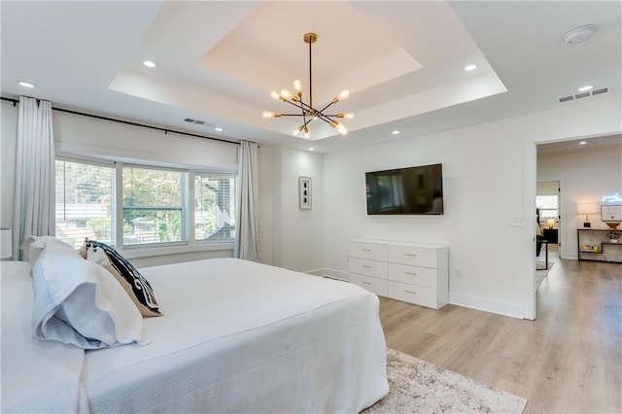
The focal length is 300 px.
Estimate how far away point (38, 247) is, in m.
1.968
